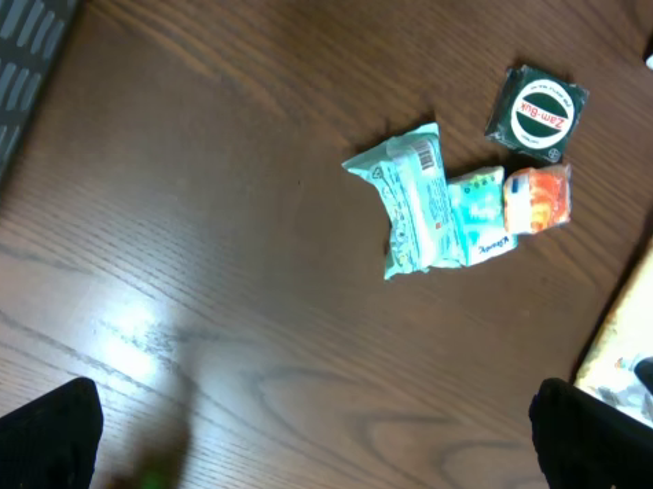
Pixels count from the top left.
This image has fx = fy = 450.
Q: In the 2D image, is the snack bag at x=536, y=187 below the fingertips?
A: no
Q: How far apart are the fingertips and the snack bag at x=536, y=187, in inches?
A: 12.8
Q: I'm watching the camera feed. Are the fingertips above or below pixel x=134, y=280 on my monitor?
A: below
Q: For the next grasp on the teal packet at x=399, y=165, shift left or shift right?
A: right
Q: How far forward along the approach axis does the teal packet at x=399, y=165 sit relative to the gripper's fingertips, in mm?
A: 270
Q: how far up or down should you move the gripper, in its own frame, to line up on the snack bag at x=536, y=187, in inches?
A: 1.6 down
